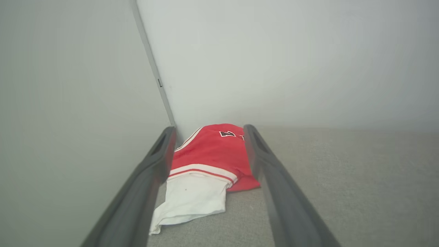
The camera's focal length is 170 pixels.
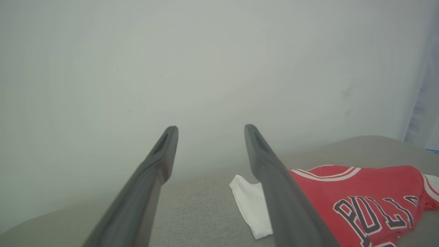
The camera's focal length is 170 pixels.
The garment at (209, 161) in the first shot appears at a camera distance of 32 cm.
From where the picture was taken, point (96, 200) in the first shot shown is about 48 cm away.
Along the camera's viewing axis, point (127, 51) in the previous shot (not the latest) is 57 cm out.
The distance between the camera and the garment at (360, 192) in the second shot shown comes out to 28 cm.
